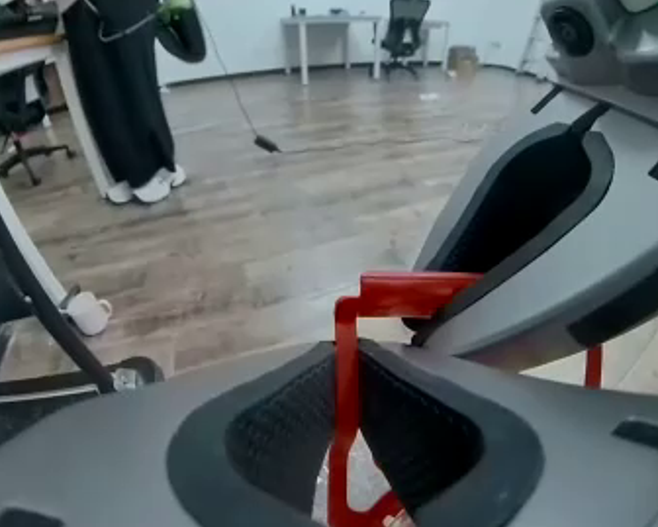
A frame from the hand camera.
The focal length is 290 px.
Question: Quick check: how far is the surface at (333, 116) from the surface at (71, 143) (feet)? Leave out the unit.
Answer: 7.0

Question: whether the surface at (177, 114) is farther from the viewer than the surface at (165, 312)
Answer: yes

Question: Where along the depth axis is the surface at (400, 179), counting from the camera (feet)? Leave out the unit.
Answer: 4.3

Question: How distant is the surface at (177, 114) from the surface at (234, 81) (feet)? Leave out the unit.
Answer: 4.5

Question: Find the distance between the surface at (288, 126) and the camera. [feet] Leave out the unit.
Answer: 6.1

Question: For the log: distance between the surface at (165, 312) and the surface at (400, 179) (feet)? Leave out the unit.
Answer: 3.5

Question: What's the range from the camera to the surface at (71, 143) (feet)? Leave out the unit.
Answer: 6.0

Question: What distance separates the surface at (234, 81) from the camera (feet)? Leave out the unit.
Answer: 10.3

